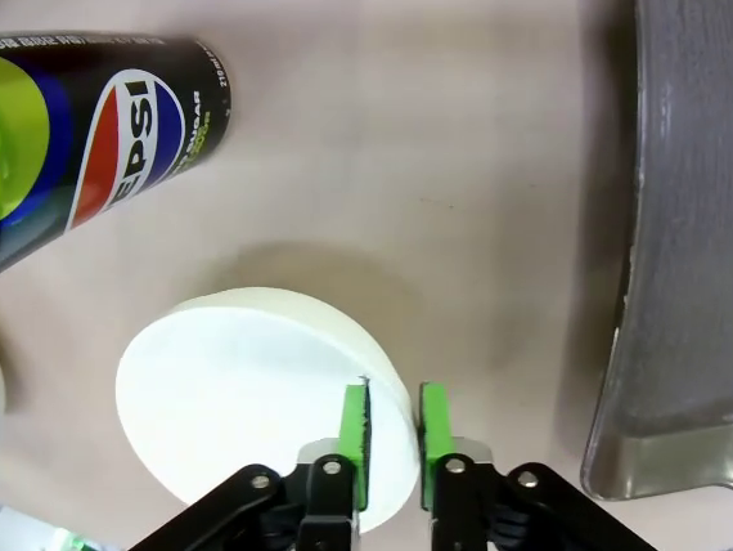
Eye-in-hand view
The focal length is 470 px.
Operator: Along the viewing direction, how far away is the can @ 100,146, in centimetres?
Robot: 8.6 cm
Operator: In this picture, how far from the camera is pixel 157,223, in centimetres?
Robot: 17.7 cm
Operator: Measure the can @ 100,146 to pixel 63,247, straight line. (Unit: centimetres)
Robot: 13.4 cm
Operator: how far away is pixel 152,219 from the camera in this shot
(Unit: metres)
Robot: 0.177 m
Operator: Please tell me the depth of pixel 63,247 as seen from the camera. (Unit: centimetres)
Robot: 18.8 cm
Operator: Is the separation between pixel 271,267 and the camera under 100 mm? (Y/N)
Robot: N
